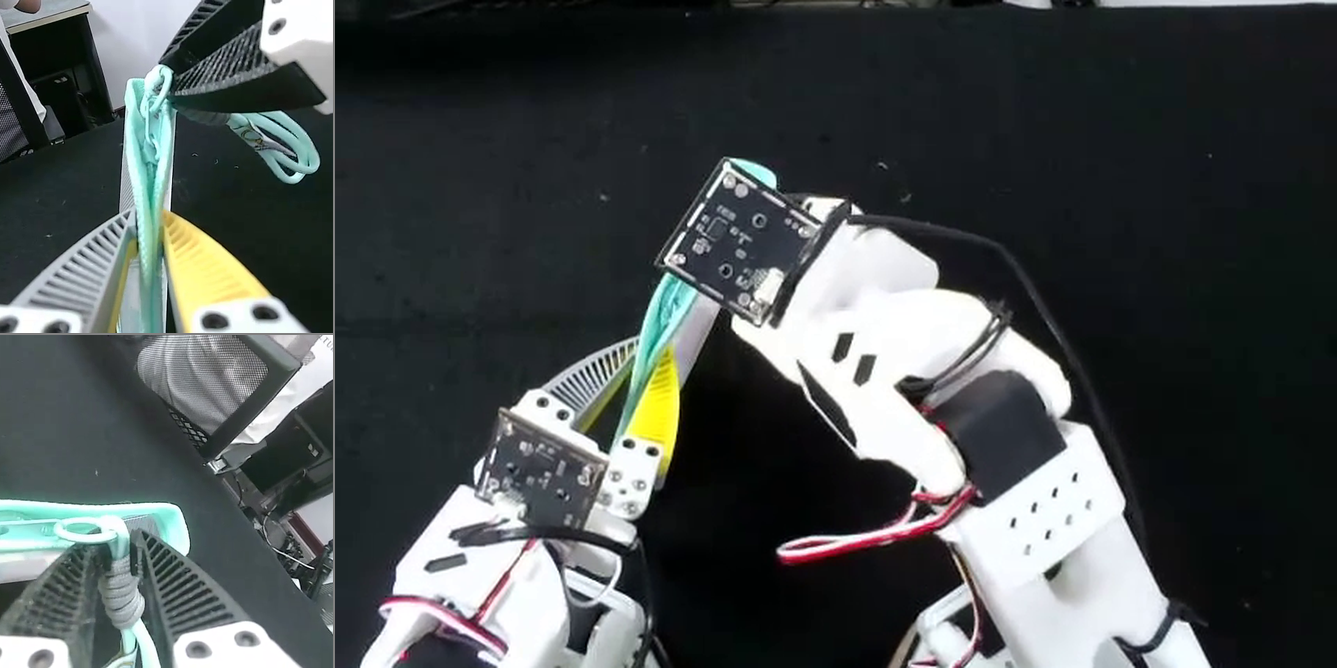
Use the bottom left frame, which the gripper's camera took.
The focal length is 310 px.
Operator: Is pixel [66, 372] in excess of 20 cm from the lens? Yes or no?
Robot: yes
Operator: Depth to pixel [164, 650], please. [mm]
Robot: 85 mm
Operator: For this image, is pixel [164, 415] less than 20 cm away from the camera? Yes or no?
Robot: no
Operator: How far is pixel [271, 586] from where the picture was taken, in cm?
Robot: 45.0 cm
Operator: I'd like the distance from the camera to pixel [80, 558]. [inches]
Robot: 4.6 in
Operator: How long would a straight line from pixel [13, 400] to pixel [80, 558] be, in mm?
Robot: 339 mm
